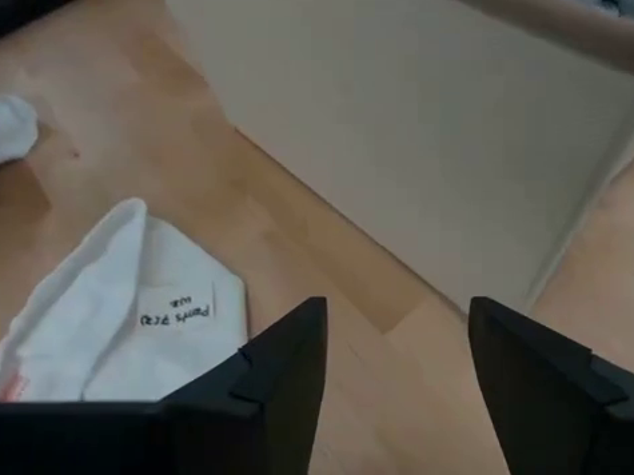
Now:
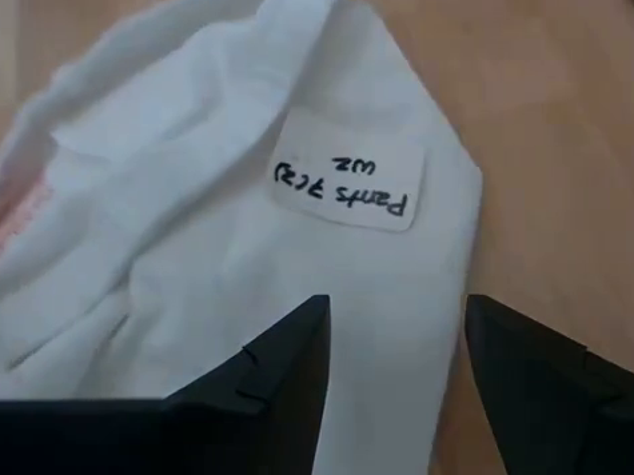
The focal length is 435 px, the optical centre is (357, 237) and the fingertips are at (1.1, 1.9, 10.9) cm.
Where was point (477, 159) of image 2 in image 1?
[237, 273]
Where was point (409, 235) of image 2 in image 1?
[214, 323]
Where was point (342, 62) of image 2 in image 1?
[159, 254]
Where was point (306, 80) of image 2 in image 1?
[146, 271]
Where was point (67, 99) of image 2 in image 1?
[21, 333]
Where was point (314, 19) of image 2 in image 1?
[136, 240]
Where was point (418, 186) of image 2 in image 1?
[212, 298]
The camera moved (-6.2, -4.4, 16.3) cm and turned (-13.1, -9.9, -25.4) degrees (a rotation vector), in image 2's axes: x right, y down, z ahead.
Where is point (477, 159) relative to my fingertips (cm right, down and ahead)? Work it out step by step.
Match in image 1: (237, 273)
Lens distortion: small
With the camera's turn undone = (237, 273) rotated by (13.1, 9.9, 25.4) degrees = (329, 138)
Parallax in x = 329 - 477 = -148 px
Pixels from centre = 329 - 357 = -28 px
Depth = (focal length * move right - pixels from centre * move ahead) / parallax = (435 * (-6.2) - (-28) * 16.3) / (-148) = (-2697 - (-456.4)) / (-148) = -2240.6 / (-148) = 15.1 cm
Right of the camera = (x - centre x) * depth / focal length = (477 - 357) * 15.1 / 435 = 4.2 cm
Down from the camera = (y - centre y) * depth / focal length = (159 - 237) * 15.1 / 435 = -2.7 cm
From the fingertips = (right, down, depth) - fingertips = (4.2, -2.7, 15.1) - (1.1, 1.9, 10.9) = (3.1, -4.6, 4.2) cm
If I closed now, would that point be between the fingertips? no
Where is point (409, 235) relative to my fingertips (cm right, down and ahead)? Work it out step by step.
Match in image 1: (214, 323)
Lens distortion: small
With the camera's turn undone = (214, 323) rotated by (13.1, 9.9, 25.4) degrees = (292, 174)
Parallax in x = 292 - 409 = -117 px
Pixels from centre = 292 - 357 = -65 px
Depth = (focal length * move right - pixels from centre * move ahead) / parallax = (435 * (-6.2) - (-65) * 16.3) / (-117) = (-2697 - (-1059.5)) / (-117) = -1637.5 / (-117) = 14.0 cm
Right of the camera = (x - centre x) * depth / focal length = (409 - 357) * 14.0 / 435 = 1.7 cm
Down from the camera = (y - centre y) * depth / focal length = (235 - 237) * 14.0 / 435 = -0.1 cm
From the fingertips = (right, down, depth) - fingertips = (1.7, -0.1, 14.0) - (1.1, 1.9, 10.9) = (0.6, -2.0, 3.1) cm
If I closed now, would that point be between the fingertips? no
